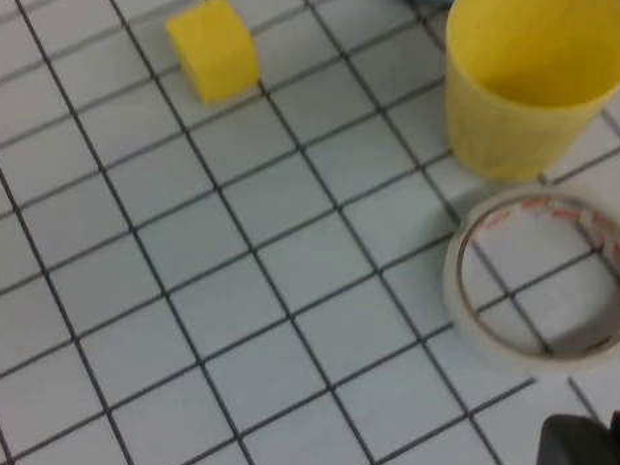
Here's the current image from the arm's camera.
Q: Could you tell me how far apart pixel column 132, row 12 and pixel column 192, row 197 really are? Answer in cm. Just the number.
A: 12.9
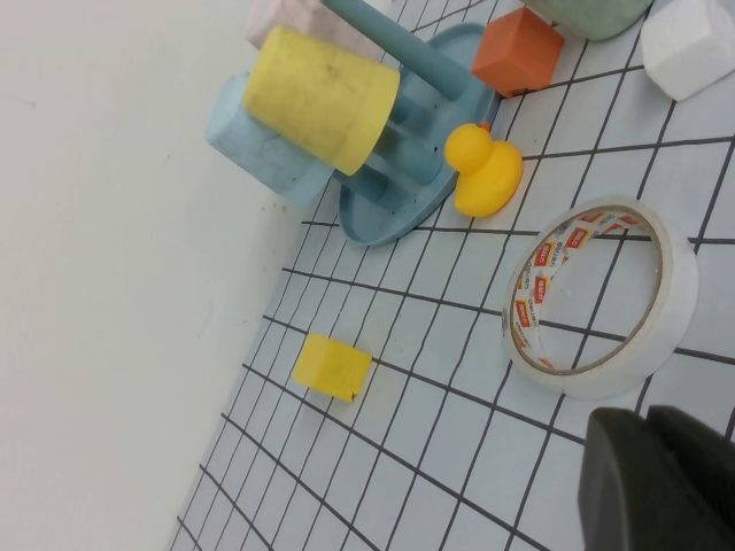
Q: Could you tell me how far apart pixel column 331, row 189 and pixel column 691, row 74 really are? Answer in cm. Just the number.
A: 38.5
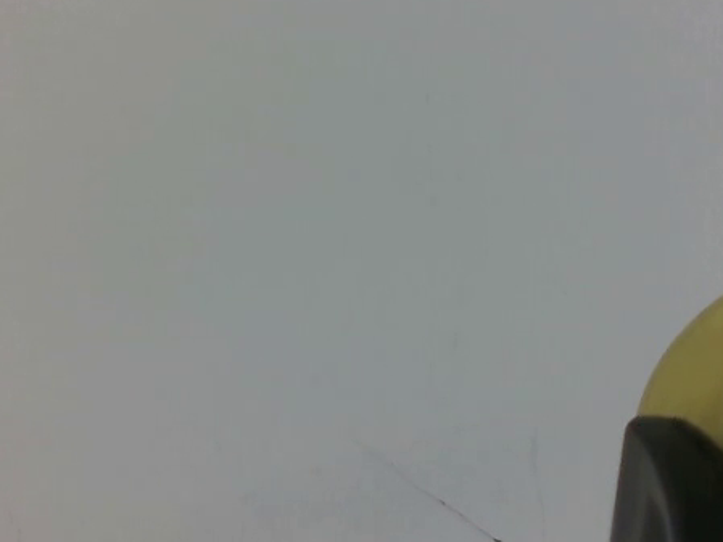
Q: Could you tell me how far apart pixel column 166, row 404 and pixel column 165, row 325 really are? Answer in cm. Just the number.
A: 3.8
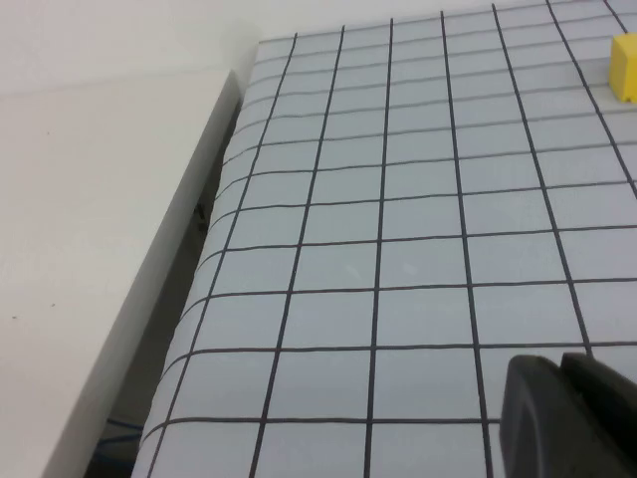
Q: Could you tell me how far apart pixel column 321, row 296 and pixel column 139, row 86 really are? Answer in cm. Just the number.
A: 44.5
